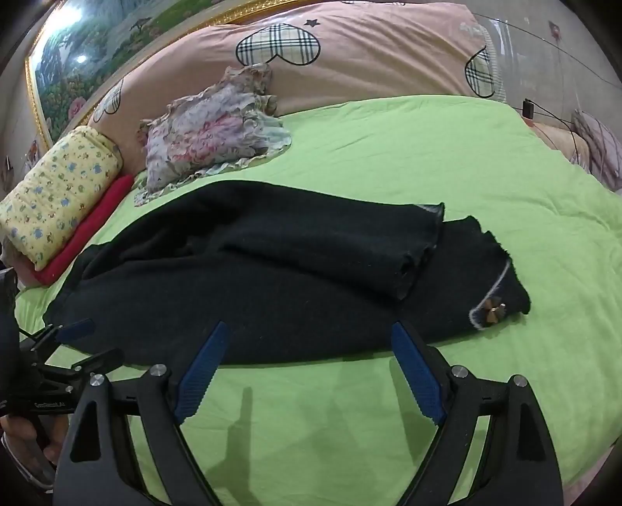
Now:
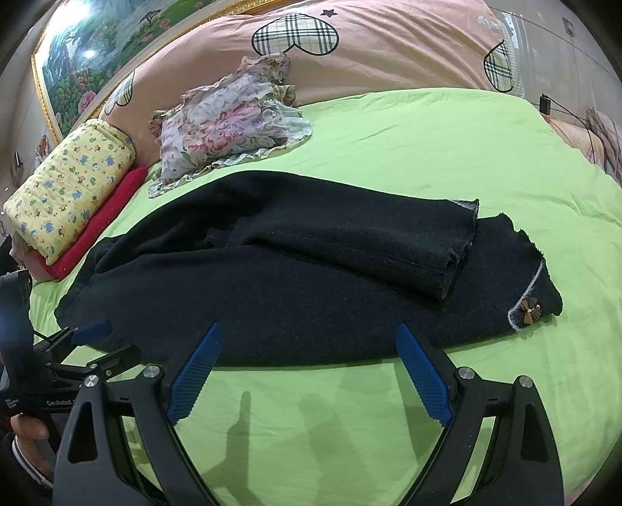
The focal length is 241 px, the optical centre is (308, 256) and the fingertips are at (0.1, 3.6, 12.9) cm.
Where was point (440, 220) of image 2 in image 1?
[404, 223]
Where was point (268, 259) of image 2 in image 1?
[240, 265]
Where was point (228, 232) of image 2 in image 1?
[206, 240]
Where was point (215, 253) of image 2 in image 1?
[194, 260]
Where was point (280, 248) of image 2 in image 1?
[251, 255]
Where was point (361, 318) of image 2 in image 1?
[321, 319]
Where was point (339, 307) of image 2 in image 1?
[302, 309]
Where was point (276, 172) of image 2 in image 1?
[253, 182]
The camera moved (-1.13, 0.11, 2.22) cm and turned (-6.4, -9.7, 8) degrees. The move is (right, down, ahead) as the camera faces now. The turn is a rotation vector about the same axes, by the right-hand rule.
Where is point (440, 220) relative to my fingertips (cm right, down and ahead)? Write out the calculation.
Same point in image 1: (404, 223)
Lens distortion: too large to triangulate
Depth by eye ≈ 16.8 cm
Right of the camera ≈ 10.5 cm
Down from the camera ≈ -2.9 cm
From the fingertips = (right, down, depth) − fingertips = (10.5, -2.9, 16.8) − (0.1, 3.6, 12.9) = (10.4, -6.5, 3.9) cm
Between the fingers? no
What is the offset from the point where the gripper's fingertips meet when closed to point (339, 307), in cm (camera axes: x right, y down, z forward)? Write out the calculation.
Same point in image 1: (302, 309)
Lens distortion: too large to triangulate
Depth by eye ≈ 15.6 cm
Right of the camera = (x − centre x) × depth ÷ focal length = (339 − 308) × 15.6 ÷ 241 = 2.0 cm
Down from the camera = (y − centre y) × depth ÷ focal length = (307 − 256) × 15.6 ÷ 241 = 3.3 cm
From the fingertips = (right, down, depth) − fingertips = (2.0, 3.3, 15.6) − (0.1, 3.6, 12.9) = (1.9, -0.3, 2.7) cm
Between the fingers? no
